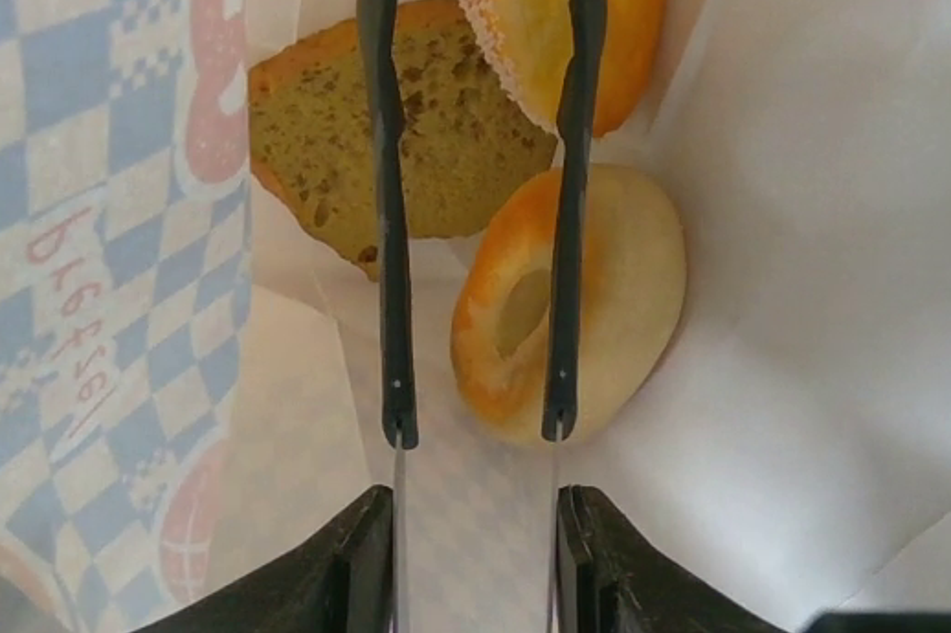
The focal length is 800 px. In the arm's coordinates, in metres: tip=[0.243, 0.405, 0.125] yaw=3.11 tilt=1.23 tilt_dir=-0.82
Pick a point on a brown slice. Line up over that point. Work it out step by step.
Brown slice: at (316, 66)
Spot straight below the gripper: (860, 450)
Gap right in the image ≈ -0.130 m
Gap up in the image ≈ 0.109 m
Image right, in the arm's axes = (cos(yaw), sin(yaw)) = (cos(3.11), sin(3.11)) = (-1.000, 0.032)
Image up, in the arm's axes = (-sin(yaw), cos(yaw)) = (-0.032, -1.000)
Move = gap right × image right + gap up × image up = -0.130 × (-1.000, 0.032) + 0.109 × (-0.032, -1.000) = (0.127, -0.113) m
Goal = tip + move = (0.243, 0.405) + (0.127, -0.113) = (0.370, 0.292) m
Length of the move = √(0.127² + (-0.113)²) = 0.170 m
Lined up already (within 0.02 m)? 0.170 ≥ 0.02, so no
